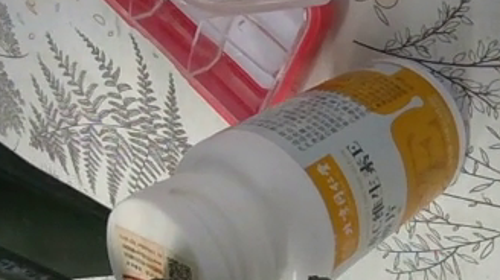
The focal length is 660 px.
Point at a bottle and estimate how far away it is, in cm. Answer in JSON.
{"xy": [296, 187], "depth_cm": 15.4}
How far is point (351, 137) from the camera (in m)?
0.17
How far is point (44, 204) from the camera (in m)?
0.18
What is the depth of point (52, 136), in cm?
38.6
